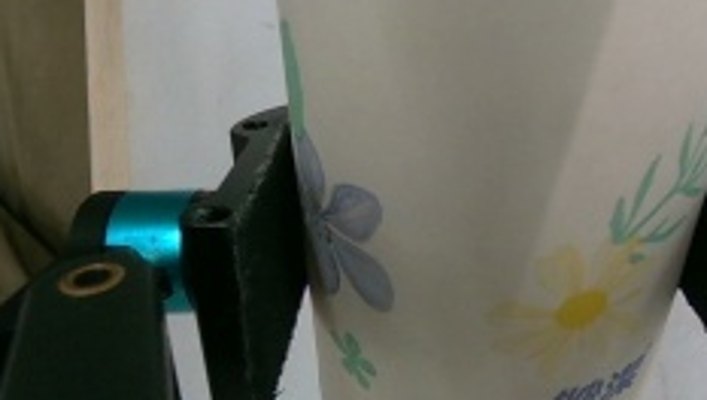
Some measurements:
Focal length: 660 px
**Question:** what is distance of point (374, 192) to the camera
Report lengths in centimetres. Answer in JSON.
**Answer:** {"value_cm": 7.2}

**Question:** How far does the flowered paper cup @ (505, 171) lie from the point of view of this shot? Report lengths in centimetres. Answer in JSON.
**Answer:** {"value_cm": 6.5}

**Question:** Please report the distance between the lens and point (483, 259). Report lengths in centimetres. Answer in JSON.
**Answer:** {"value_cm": 7.1}

**Question:** Does point (578, 162) sit beyond the 10 cm mark from the camera? Answer in JSON.
**Answer:** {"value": false}

**Question:** What's the depth of point (444, 83) in this frame? Report lengths in centimetres. Answer in JSON.
**Answer:** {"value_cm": 6.2}

**Question:** Depth reading at point (389, 46)? Report lengths in centimetres. Answer in JSON.
**Answer:** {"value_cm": 6.2}

